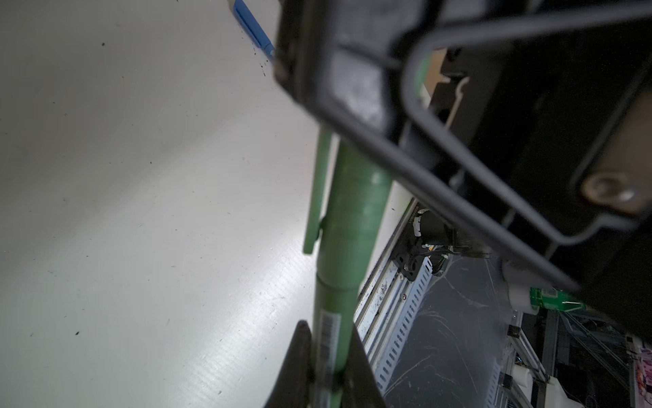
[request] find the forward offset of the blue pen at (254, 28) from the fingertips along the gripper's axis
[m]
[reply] 0.297
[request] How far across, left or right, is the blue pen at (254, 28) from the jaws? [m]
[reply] left 0.088
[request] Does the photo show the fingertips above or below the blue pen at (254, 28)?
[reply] below
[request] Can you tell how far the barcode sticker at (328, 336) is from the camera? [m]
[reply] 0.064
